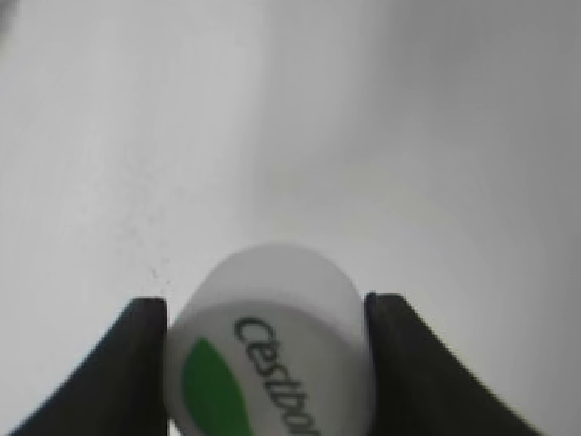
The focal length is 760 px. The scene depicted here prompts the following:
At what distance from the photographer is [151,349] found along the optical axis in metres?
0.099

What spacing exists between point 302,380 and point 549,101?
0.104 metres

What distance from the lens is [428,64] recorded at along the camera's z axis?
0.568ft

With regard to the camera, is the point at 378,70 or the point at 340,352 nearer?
the point at 340,352

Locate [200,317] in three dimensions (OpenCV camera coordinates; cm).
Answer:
(-1.2, 1.3, 9.7)

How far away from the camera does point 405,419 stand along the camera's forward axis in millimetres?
92

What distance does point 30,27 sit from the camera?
183mm

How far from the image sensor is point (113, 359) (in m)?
0.096

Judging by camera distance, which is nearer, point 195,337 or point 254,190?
point 195,337

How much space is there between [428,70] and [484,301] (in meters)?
0.057

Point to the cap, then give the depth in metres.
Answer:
(268, 380), 0.098 metres

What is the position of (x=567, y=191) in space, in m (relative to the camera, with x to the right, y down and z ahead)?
(0.063, -0.006, 0.175)

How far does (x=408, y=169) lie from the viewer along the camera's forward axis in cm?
17.9

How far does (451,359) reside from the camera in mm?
98

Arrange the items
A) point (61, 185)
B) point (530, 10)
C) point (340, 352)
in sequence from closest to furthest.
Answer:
point (340, 352)
point (530, 10)
point (61, 185)

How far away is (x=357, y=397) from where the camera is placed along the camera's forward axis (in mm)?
100

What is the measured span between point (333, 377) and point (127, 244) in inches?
4.19

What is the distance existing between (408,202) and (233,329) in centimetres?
9.3
